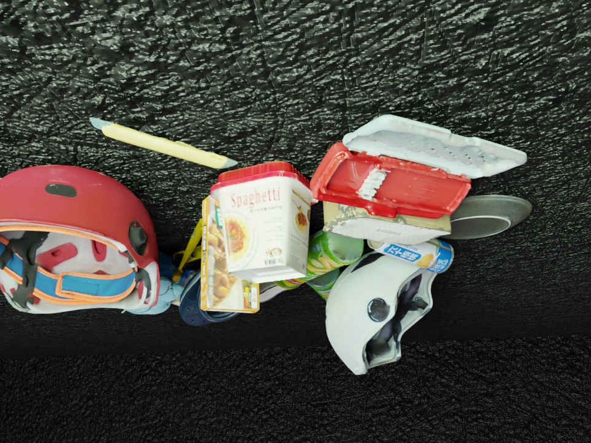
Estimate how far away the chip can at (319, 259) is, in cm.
94.7
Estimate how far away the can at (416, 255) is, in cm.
89.1
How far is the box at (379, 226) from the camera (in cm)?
75.9
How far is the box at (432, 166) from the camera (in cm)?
63.1
